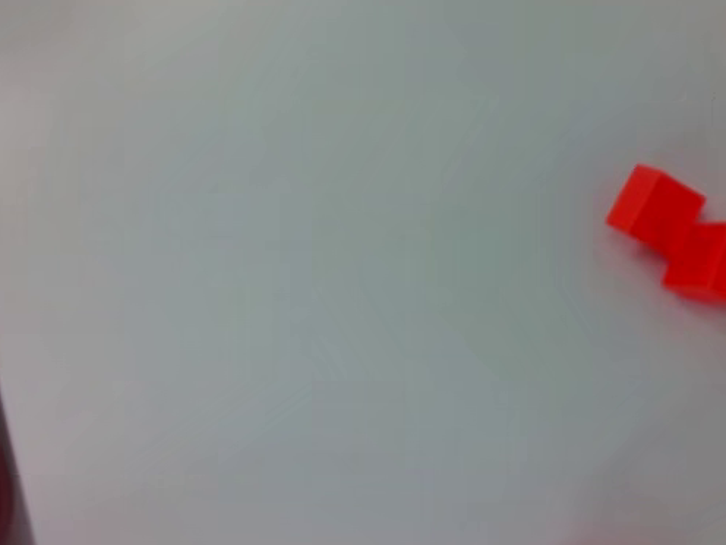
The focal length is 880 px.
Which horizontal direction should the red block @ (657, 208) be moved so that it is in the centre of the image, not off to one side? Left
Does the red block @ (657, 208) measure narrower than 30 mm? (yes/no) Yes
